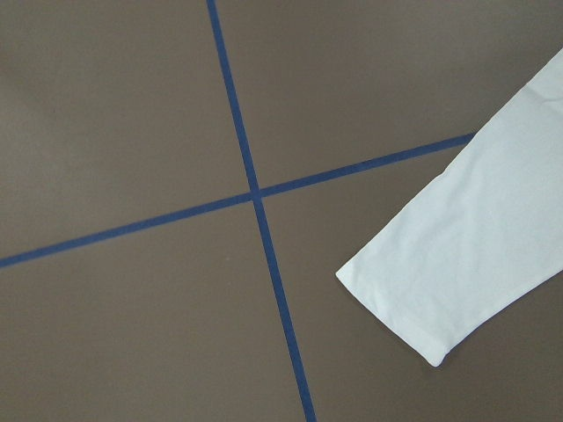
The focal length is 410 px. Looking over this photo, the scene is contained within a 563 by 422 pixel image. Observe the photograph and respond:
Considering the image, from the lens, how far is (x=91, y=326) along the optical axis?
43.4 cm

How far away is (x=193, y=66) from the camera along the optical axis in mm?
482

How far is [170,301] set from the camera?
17.07 inches

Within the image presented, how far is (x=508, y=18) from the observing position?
0.468 m

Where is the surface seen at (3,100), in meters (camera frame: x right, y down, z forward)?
(-0.334, -0.135, 0.489)

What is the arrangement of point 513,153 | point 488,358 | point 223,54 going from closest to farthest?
point 488,358 → point 513,153 → point 223,54

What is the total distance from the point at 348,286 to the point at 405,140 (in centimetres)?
17.2

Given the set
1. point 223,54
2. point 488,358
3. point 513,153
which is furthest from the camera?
point 223,54

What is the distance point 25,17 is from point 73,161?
206 millimetres

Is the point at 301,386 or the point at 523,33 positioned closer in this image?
the point at 301,386

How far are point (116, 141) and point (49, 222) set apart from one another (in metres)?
0.118

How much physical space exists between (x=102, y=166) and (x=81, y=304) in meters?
0.154

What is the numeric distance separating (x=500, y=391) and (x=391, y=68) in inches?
14.10

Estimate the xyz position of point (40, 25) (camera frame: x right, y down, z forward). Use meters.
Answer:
(-0.299, -0.234, 0.504)

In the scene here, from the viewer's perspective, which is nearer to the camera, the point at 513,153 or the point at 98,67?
the point at 513,153

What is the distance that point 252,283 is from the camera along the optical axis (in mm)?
432

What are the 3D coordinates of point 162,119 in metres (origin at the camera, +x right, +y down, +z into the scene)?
(-0.138, -0.109, 0.473)

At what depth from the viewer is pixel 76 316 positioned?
43.7 cm

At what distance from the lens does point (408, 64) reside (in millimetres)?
466

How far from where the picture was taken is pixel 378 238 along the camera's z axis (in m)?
0.433

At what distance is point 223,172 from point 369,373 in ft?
0.852

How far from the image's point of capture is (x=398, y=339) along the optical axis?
413 mm
